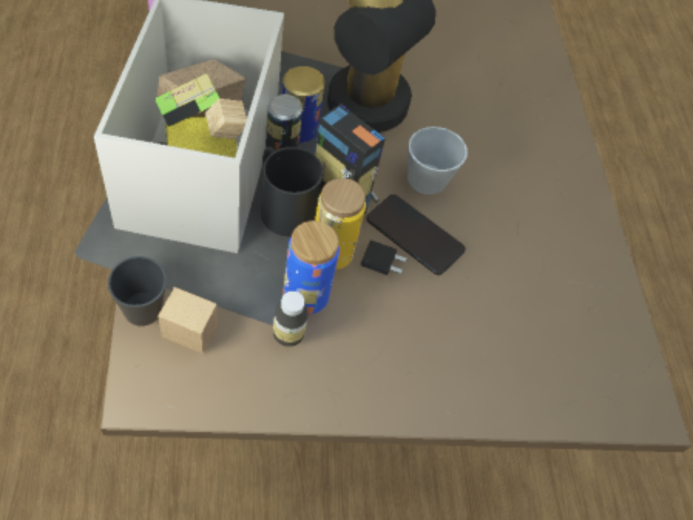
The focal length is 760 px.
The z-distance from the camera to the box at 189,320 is 1018mm.
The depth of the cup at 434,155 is 1279mm.
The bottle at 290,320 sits 1030mm from the camera.
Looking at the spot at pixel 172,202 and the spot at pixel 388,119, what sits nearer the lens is the spot at pixel 172,202.
